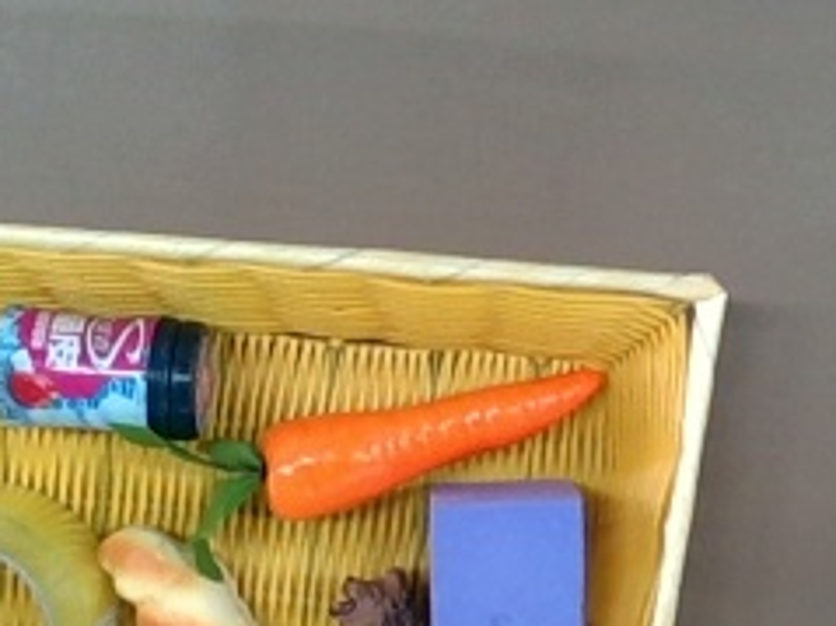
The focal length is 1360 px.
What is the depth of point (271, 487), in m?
0.539
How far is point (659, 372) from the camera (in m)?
0.536
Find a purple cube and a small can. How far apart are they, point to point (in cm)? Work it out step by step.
Purple cube: at (505, 540), depth: about 52.3 cm
Small can: at (64, 365), depth: about 51.5 cm
Difference in the image plane: about 18.1 cm
Depth difference = 52.3 - 51.5 = 0.8 cm
Total distance = sqrt(difference in the image plane^2 + depth difference^2) = sqrt(18.1^2 + 0.8^2) = 18.1 cm
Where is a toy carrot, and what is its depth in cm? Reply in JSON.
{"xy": [320, 463], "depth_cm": 53.9}
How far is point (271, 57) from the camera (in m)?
0.546
